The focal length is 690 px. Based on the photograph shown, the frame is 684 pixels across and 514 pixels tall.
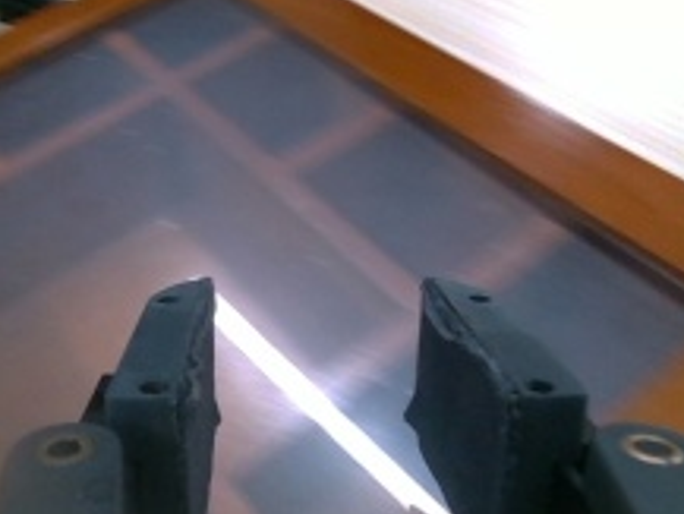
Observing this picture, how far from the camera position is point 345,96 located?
11.48 inches

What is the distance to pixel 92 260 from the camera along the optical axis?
245 mm

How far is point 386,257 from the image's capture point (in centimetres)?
23.7

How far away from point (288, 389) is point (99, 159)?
0.139m

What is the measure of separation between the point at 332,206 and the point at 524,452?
0.185 m

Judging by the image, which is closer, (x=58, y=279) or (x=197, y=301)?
(x=197, y=301)

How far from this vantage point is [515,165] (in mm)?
249

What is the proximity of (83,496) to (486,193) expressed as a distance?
21.1 centimetres

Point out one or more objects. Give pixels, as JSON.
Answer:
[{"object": "glass", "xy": [225, 184]}]

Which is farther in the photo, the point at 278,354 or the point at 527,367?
the point at 278,354

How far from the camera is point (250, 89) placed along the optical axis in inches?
11.82

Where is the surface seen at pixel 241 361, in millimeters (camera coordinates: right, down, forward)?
(-32, 33, 214)

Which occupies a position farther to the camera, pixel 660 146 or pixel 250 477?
pixel 660 146

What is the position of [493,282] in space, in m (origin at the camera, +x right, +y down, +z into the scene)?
(0.047, 0.008, 0.226)

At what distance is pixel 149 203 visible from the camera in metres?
0.262

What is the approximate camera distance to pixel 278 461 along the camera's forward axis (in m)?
0.191

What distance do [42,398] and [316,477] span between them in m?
0.092

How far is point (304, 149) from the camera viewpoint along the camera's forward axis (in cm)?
27.4
